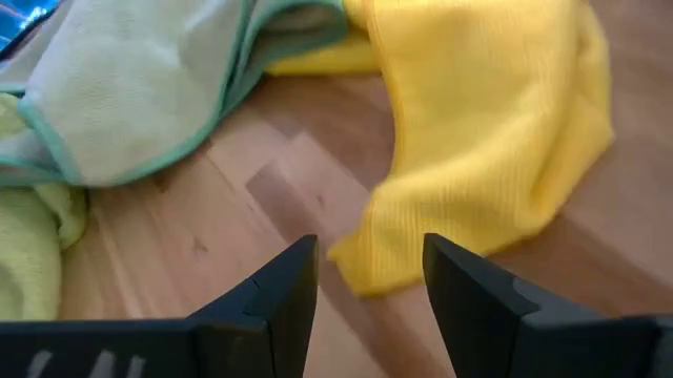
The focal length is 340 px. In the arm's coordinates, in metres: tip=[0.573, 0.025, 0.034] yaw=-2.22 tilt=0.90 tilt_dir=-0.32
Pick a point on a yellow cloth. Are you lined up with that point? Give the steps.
Yellow cloth: at (494, 63)
Spot straight below the gripper: (393, 264)
Offset right in the picture ≈ 0.049 m
Offset up in the picture ≈ 0.071 m
Picture right, in the arm's axes = (cos(yaw), sin(yaw)) = (cos(-2.22), sin(-2.22)) = (-0.605, -0.797)
Picture up, in the arm's axes = (-sin(yaw), cos(yaw)) = (0.797, -0.605)
Move = offset right · picture right + offset up · picture up = 0.049 · (-0.605, -0.797) + 0.071 · (0.797, -0.605) = (0.027, -0.082) m
New position = tip + move = (0.573, 0.025) + (0.027, -0.082) = (0.600, -0.057) m
Distance to move = √(0.027² + (-0.082)²) = 0.086 m
Lined up (within 0.02 m)? 0.086 ≥ 0.02, so no
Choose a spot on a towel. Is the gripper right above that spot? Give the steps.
Towel: at (148, 66)
Spot straight below the gripper: (393, 264)
Offset right in the picture ≈ -0.129 m
Offset up in the picture ≈ 0.120 m
Picture right, in the arm's axes = (cos(yaw), sin(yaw)) = (cos(-2.22), sin(-2.22)) = (-0.605, -0.797)
Picture up, in the arm's axes = (-sin(yaw), cos(yaw)) = (0.797, -0.605)
Move = offset right · picture right + offset up · picture up = -0.129 · (-0.605, -0.797) + 0.120 · (0.797, -0.605) = (0.174, 0.030) m
New position = tip + move = (0.573, 0.025) + (0.174, 0.030) = (0.747, 0.055) m
Distance to move = √(0.174² + 0.030²) = 0.177 m
Lined up (within 0.02 m)? 0.177 ≥ 0.02, so no
